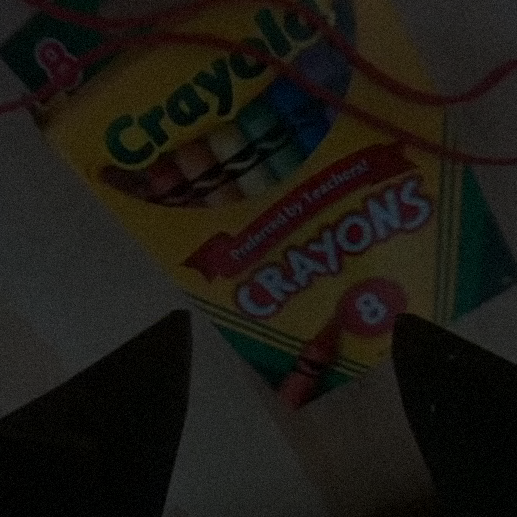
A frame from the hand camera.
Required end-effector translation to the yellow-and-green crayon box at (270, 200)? left: 0.2 inches, up: 1.1 inches and forward: 0.4 inches
